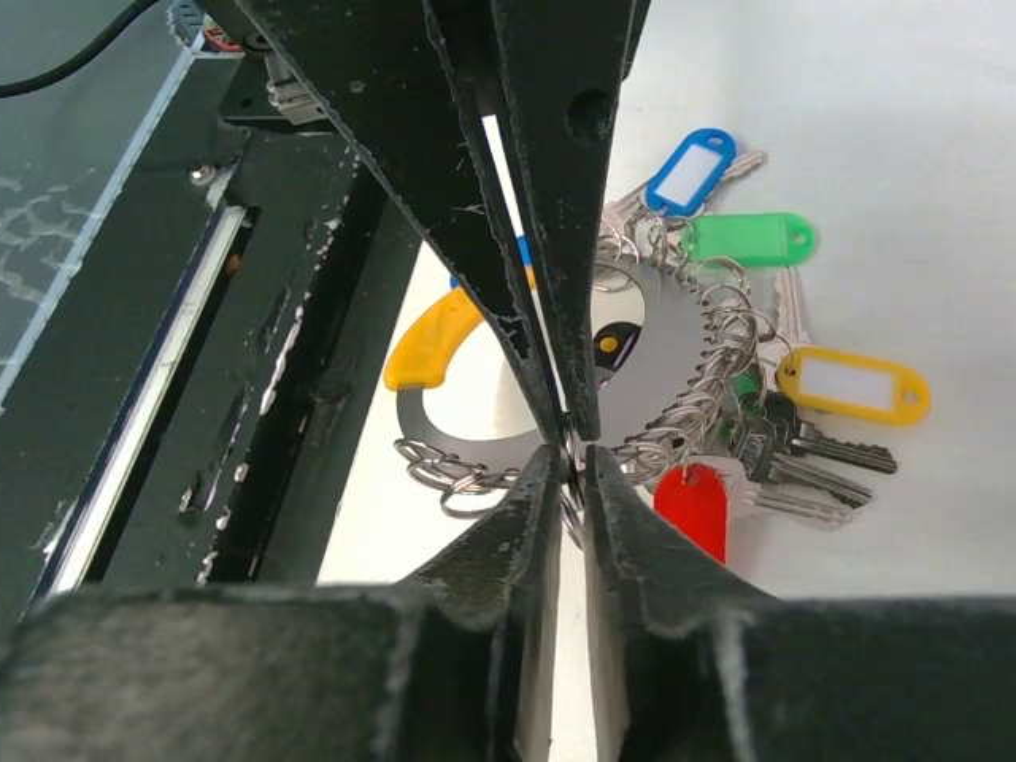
Measuring how far the red tag at 692,492 is from the yellow tag at 865,388, with the tape's end hooked on the red tag at 692,492, which way does the tape run across the photo: right or left?
Options: left | right
-> right
Suppose the photo fades out column by column, beginning on the right. Is the red tag at 692,492 gone before the middle of the picture?
Options: no | yes
-> yes
Which half of the frame is the worse place to drop a tool that must not touch the yellow tag at 865,388, left or right?
Options: right | left
-> right
